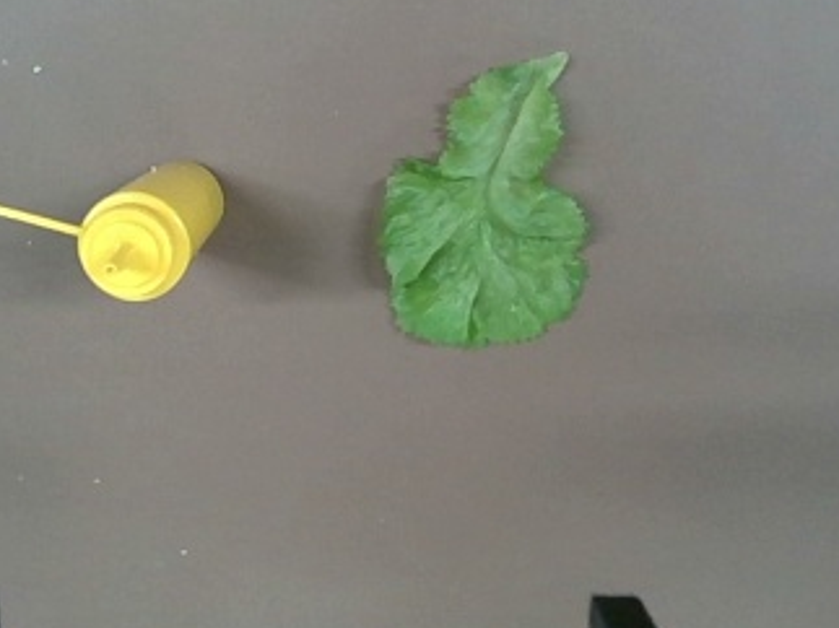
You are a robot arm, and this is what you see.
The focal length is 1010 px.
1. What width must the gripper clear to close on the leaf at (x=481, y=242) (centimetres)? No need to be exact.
10 cm
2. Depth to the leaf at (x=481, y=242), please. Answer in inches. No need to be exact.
22 in
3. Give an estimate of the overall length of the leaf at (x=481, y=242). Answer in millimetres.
140 mm
